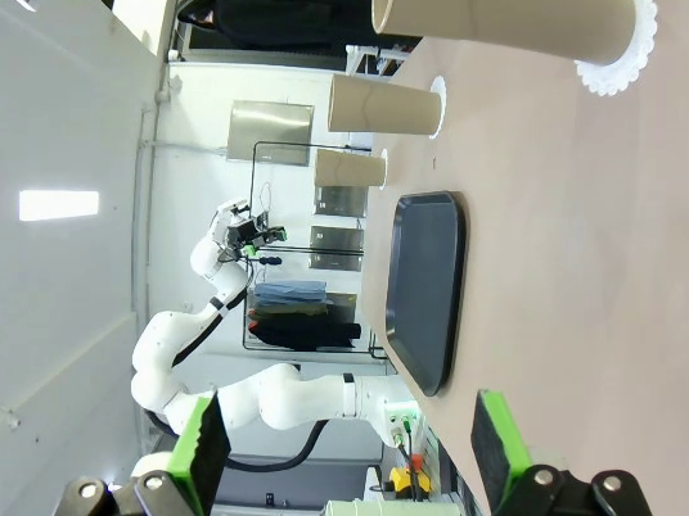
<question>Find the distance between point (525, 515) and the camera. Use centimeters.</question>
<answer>about 7.9 cm</answer>
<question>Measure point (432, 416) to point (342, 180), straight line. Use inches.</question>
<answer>about 23.0 in</answer>
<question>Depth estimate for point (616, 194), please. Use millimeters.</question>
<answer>about 261 mm</answer>
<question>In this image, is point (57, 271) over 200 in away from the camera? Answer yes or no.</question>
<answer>no</answer>
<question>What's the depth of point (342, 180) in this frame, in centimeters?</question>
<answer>about 101.7 cm</answer>
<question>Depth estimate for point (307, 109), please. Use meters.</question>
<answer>about 4.276 m</answer>
